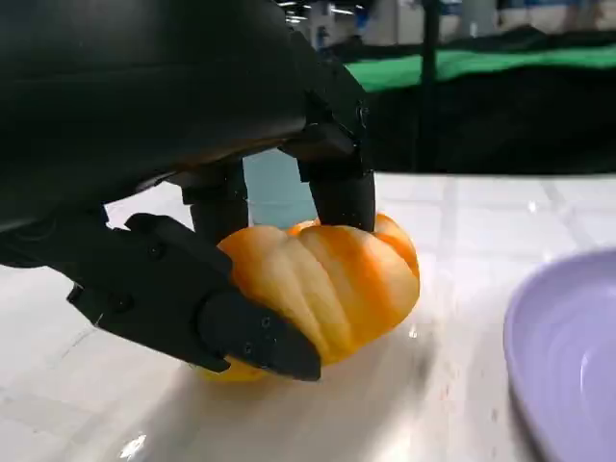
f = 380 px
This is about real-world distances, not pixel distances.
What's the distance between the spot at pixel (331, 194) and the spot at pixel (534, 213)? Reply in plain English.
Straight-line distance, the spot at pixel (331, 194) to the spot at pixel (534, 213): 24.3 centimetres.
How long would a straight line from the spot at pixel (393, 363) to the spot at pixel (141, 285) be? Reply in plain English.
The distance of the spot at pixel (393, 363) from the spot at pixel (141, 285) is about 12.5 centimetres.
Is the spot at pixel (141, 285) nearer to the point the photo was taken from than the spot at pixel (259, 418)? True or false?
True.
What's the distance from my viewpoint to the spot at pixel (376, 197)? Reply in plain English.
Measured from the camera, the spot at pixel (376, 197) is 37.4 centimetres away.
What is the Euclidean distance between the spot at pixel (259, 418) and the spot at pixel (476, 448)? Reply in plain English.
A string stretched from the spot at pixel (259, 418) to the spot at pixel (476, 448) would measure 8.1 centimetres.
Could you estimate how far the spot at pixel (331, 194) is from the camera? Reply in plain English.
The photo places the spot at pixel (331, 194) at a depth of 14.2 centimetres.
